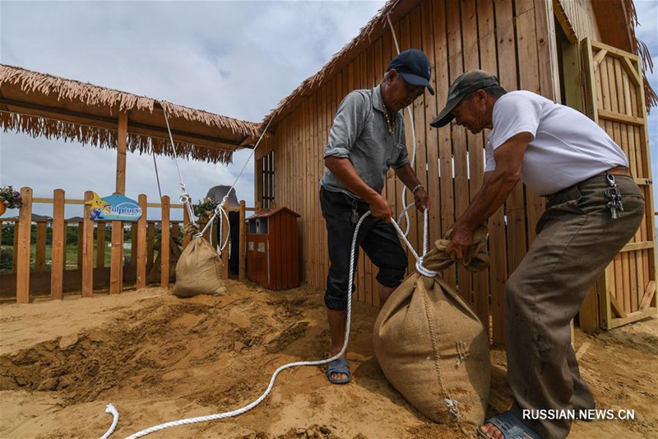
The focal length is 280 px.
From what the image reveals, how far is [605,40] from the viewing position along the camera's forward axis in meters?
3.70

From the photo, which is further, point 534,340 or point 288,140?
point 288,140

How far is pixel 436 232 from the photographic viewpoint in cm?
238

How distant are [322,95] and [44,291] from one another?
4.95 m

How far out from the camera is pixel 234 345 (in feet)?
7.06

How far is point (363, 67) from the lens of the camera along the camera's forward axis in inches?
132

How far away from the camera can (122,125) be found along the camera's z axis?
13.7 ft

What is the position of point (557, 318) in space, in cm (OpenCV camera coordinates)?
(91, 39, 112)

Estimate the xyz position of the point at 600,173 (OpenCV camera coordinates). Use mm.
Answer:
(1148, -195, 1188)

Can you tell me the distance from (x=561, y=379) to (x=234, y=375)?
5.39 ft

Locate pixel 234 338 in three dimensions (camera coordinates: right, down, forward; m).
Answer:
(-0.76, 0.96, 2.26)

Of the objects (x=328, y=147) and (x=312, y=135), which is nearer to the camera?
(x=328, y=147)

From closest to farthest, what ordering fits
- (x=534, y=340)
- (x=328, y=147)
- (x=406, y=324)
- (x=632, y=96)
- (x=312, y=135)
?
(x=534, y=340)
(x=406, y=324)
(x=328, y=147)
(x=632, y=96)
(x=312, y=135)

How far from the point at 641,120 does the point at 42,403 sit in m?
5.16

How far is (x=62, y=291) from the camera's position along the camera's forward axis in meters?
4.06

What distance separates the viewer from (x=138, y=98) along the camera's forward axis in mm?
3936

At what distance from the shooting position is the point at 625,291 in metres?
2.61

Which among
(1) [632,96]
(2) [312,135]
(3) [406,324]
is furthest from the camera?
(2) [312,135]

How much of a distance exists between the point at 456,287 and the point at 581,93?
2012 millimetres

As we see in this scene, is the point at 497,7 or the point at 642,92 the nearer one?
the point at 497,7

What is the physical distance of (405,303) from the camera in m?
1.45

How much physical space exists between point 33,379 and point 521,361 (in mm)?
2743

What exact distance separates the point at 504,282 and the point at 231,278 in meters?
4.09
